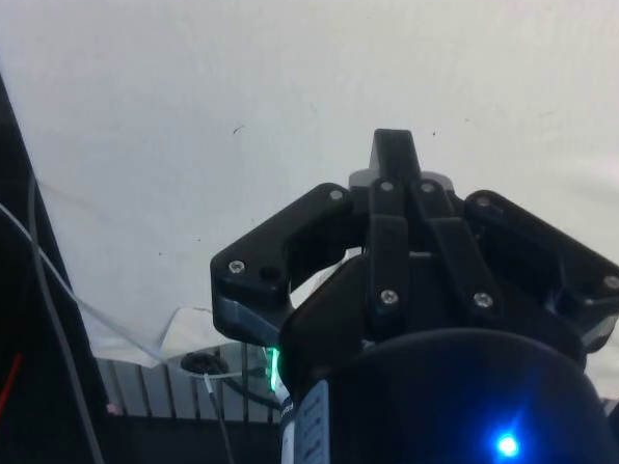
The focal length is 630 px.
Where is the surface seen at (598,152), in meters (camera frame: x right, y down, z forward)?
(0.289, -0.080, 0.638)

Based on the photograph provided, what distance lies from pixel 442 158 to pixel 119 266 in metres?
0.408

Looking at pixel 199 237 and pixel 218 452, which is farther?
pixel 218 452

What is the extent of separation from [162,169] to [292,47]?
199mm

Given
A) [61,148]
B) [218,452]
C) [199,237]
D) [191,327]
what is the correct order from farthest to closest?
[218,452]
[191,327]
[199,237]
[61,148]

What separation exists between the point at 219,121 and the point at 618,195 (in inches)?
16.72

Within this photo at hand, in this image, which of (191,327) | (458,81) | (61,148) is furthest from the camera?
(191,327)

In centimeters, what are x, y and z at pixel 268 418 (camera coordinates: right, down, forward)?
(-6.6, 30.0, 101.0)

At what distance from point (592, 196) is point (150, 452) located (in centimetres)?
74.4

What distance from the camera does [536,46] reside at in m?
0.560

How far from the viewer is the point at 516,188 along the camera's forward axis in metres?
0.673

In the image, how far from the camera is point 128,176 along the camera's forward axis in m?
0.678

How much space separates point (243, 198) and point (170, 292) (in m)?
0.191

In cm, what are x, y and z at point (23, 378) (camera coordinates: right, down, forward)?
(-47.4, 24.3, 105.1)

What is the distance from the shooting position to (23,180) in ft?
2.356

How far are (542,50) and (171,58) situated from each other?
329 mm

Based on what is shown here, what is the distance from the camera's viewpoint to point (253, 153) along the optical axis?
2.132ft

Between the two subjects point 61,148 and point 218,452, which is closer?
point 61,148

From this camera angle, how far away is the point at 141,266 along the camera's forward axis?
0.776m

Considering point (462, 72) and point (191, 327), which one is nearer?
point (462, 72)

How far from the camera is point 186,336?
851 mm

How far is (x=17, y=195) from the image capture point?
0.750m

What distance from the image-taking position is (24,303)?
0.997m
